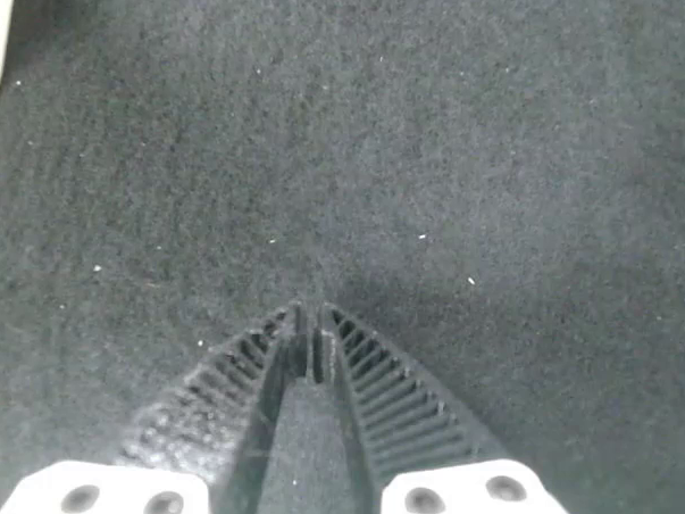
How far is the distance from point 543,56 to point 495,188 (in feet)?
0.12

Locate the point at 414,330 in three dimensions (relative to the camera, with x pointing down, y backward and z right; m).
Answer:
(0.019, -0.134, 0.018)

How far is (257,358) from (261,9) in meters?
0.10

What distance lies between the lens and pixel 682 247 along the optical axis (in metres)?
0.13

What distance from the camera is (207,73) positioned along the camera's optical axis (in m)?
0.14

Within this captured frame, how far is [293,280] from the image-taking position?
13.7cm

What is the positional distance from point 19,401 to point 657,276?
0.568 feet

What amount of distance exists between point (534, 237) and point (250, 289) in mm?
75

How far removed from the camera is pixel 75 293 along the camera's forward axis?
0.464 ft

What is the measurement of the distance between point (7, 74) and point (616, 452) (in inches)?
7.70

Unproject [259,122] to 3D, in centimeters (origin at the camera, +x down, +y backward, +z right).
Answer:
(-3.7, -13.9, -2.3)

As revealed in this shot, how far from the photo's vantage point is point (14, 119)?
0.15 meters

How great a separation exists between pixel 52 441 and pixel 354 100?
0.12 meters

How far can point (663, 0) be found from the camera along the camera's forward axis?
13.8cm

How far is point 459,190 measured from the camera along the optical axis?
0.442 feet

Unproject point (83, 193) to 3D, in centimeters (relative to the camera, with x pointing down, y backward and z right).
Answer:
(-1.7, -14.2, -7.2)

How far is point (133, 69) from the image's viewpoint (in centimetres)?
14.3

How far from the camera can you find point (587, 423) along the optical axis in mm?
129
